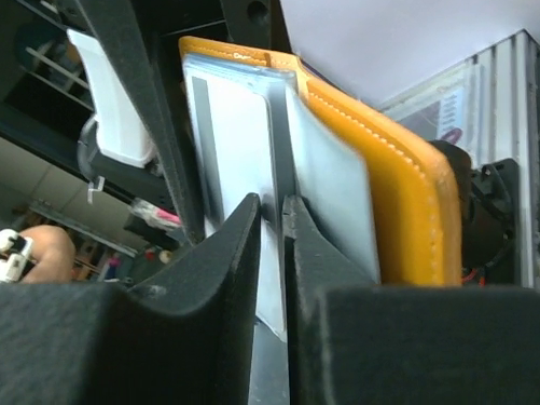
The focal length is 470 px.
The off-center distance of the yellow cover at (401, 189) from the gripper centerline is 0.030 meters right.
The distance from the fingertips to the light grey credit card at (234, 135) is 0.026 meters.
